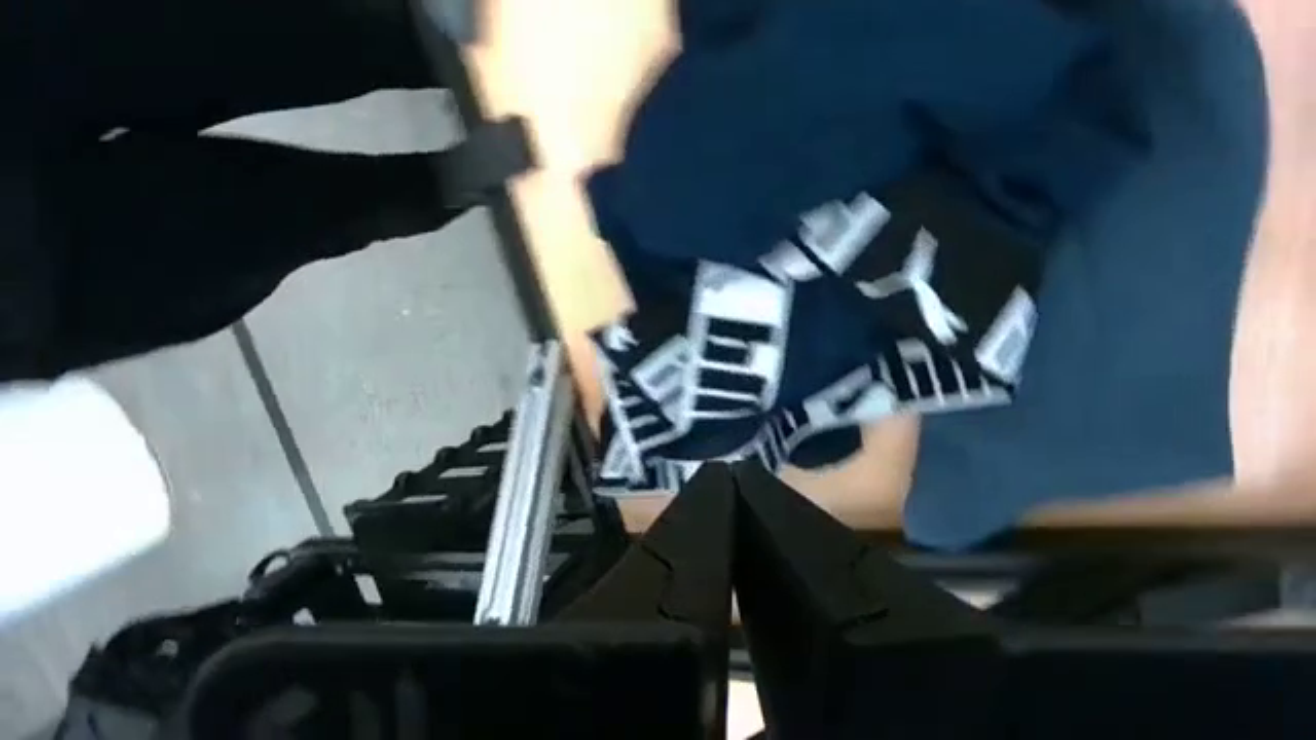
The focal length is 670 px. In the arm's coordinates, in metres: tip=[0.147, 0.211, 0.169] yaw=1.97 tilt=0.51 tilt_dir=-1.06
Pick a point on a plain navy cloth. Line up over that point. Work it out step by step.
Plain navy cloth: at (1113, 424)
Where the gripper would land: (878, 303)
Error right in the picture ~ 0.071 m
Error up in the picture ~ -0.038 m
Picture right, in the arm's axes = (cos(yaw), sin(yaw)) = (cos(1.97), sin(1.97)) = (-0.389, 0.921)
Picture up, in the arm's axes = (-sin(yaw), cos(yaw)) = (-0.921, -0.389)
Move = error right * picture right + error up * picture up = 0.071 * (-0.389, 0.921) + (-0.038) * (-0.921, -0.389) = (0.007, 0.080) m
Target = tip + move = (0.147, 0.211) + (0.007, 0.080) = (0.154, 0.291) m
Distance to move = sqrt(0.007**2 + 0.080**2) = 0.080 m
Lined up before moving (within 0.02 m)? 0.080 >= 0.02, so no
